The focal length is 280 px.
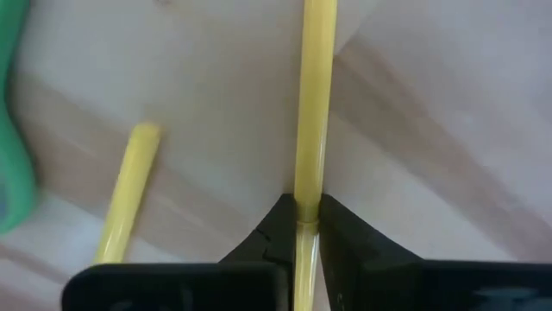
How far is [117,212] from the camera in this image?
0.107 metres

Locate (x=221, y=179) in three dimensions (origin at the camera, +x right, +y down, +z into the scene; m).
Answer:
(-0.022, 0.009, 0.109)

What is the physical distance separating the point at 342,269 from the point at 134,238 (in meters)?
0.092

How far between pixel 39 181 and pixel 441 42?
154 mm

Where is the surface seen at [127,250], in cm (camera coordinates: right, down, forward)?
(-6.5, 4.1, 12.1)

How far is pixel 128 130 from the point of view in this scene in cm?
10.0

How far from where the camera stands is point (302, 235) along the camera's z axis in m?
0.100

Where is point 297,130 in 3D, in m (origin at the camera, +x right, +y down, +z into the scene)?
(0.007, -0.010, 0.102)

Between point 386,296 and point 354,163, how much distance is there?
6.6 centimetres

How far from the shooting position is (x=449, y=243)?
0.418ft

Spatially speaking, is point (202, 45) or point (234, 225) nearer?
point (202, 45)

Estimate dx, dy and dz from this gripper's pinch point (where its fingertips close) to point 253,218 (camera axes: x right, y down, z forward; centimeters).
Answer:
(-2.1, 0.7, 0.8)

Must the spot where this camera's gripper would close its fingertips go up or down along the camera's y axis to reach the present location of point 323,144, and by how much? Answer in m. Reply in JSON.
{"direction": "up", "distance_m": 0.023}

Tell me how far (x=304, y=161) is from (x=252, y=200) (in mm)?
32

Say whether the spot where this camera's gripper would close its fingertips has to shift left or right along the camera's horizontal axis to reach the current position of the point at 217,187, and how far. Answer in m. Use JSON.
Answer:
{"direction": "left", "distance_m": 0.034}

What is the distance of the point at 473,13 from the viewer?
0.089m

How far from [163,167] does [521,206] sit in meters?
0.151

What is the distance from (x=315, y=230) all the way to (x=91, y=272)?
76 mm

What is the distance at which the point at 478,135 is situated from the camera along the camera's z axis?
0.347ft

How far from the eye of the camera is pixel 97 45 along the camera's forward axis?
0.088 m

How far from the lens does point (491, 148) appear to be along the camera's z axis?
0.355ft

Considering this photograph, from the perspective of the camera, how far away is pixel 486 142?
4.22 inches

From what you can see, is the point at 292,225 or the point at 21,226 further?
the point at 21,226

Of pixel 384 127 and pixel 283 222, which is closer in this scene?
pixel 283 222

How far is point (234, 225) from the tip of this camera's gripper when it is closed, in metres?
0.032
